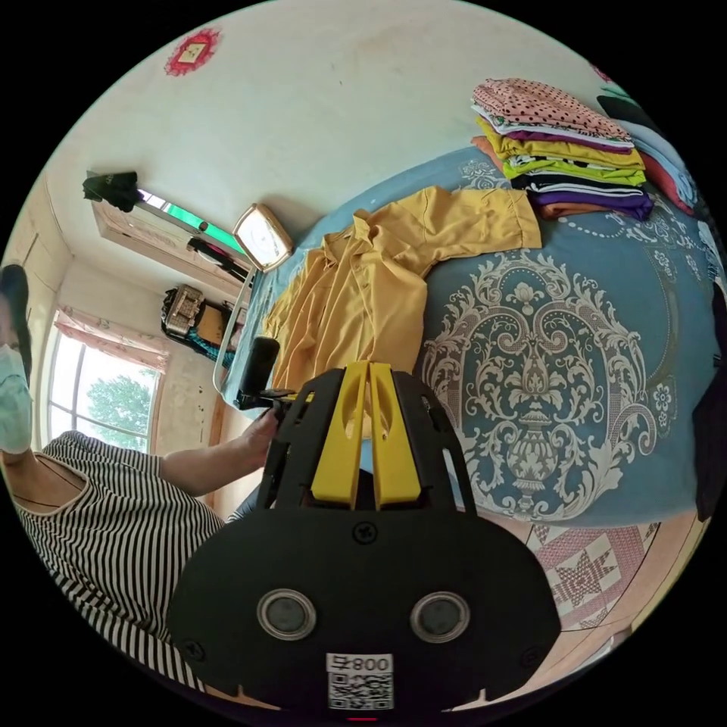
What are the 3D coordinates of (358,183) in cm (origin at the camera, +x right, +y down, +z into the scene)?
(-3.1, -80.8, 70.9)

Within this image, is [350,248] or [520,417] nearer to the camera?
[520,417]

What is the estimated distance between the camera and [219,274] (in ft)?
5.847

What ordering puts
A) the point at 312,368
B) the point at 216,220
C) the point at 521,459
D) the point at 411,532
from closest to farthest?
the point at 411,532 < the point at 521,459 < the point at 312,368 < the point at 216,220

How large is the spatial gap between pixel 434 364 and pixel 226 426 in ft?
11.503

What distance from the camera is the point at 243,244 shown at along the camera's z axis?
1073 millimetres

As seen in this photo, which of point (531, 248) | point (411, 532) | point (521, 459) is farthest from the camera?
point (531, 248)

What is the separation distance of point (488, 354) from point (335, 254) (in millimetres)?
612

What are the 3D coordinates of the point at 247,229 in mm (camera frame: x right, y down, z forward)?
(-695, -824, 964)

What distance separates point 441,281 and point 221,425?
3717mm

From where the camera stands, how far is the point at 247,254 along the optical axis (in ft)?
3.647

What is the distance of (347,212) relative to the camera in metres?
0.755

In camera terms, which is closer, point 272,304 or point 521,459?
point 521,459

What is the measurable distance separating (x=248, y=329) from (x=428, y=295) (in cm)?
111.5

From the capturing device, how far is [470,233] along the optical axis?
14.45 inches

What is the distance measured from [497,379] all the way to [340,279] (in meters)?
0.520

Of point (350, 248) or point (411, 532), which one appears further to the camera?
point (350, 248)

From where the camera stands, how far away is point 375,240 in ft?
1.724

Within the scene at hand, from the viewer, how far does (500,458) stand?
248 millimetres

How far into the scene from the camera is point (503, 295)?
0.309m

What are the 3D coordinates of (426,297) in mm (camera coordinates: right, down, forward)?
(119, -142, 391)

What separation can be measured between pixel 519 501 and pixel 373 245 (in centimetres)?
66.2

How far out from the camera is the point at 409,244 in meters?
0.465
